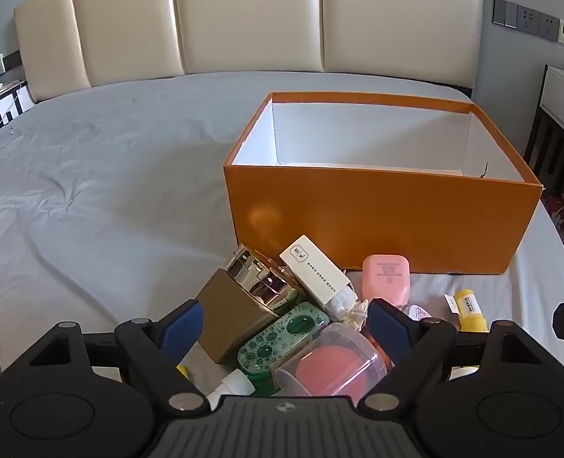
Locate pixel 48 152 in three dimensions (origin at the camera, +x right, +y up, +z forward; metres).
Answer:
(-0.579, 0.187, 0.660)

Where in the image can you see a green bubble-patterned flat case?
(283, 340)

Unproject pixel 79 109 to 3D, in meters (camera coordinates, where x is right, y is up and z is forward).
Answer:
(-0.674, 0.394, 0.907)

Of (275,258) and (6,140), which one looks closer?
(275,258)

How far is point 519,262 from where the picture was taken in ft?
1.014

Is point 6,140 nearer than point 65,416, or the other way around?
point 65,416

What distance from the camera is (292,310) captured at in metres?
0.258

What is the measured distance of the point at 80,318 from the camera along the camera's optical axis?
29.8cm

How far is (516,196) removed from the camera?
9.38 inches

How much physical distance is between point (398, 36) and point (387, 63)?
9.0cm

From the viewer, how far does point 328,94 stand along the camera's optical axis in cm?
41.8

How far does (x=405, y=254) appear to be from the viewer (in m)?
0.303

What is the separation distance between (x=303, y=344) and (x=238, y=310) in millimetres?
56

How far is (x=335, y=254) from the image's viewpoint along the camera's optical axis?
1.042 ft

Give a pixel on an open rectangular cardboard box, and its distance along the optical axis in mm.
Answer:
[381, 222], 283 mm

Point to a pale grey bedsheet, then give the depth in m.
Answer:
(82, 195), 0.483 m

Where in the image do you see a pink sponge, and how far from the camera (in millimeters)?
(330, 363), 216 millimeters

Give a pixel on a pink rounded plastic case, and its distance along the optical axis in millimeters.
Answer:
(386, 278), 273 millimeters

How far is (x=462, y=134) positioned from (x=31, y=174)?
828 millimetres

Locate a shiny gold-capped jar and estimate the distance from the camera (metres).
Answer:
[256, 280], 0.261 metres

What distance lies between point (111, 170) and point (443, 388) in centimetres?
60.9

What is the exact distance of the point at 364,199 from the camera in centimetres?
27.2
